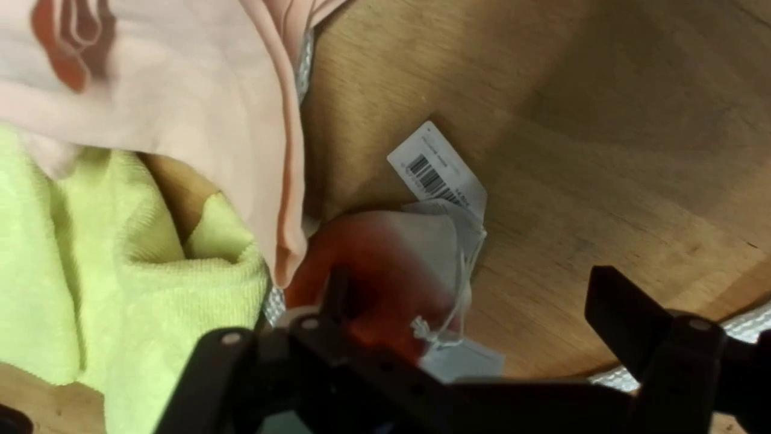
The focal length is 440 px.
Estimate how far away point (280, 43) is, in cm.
15.3
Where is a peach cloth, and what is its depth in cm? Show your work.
Pixel: (153, 77)
Opposite edges: (24, 143), (303, 143)
Apparent size = 303 − 24 = 279 px
Actual size ≈ 11.3 cm
Depth = focal length × actual size ÷ apparent size = 440 × 11.3 ÷ 279 = 17.8 cm
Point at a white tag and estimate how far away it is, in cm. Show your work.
Pixel: (432, 169)
Opposite edges: (418, 199), (464, 163)
Apparent size = √((464 − 418)² + (199 − 163)²) = 58 px
Actual size ≈ 2.7 cm
Depth = focal length × actual size ÷ apparent size = 440 × 2.7 ÷ 58 = 20.5 cm
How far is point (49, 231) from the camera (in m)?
0.205
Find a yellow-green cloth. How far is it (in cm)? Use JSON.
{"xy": [79, 246], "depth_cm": 22.0}
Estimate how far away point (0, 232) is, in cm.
20.4
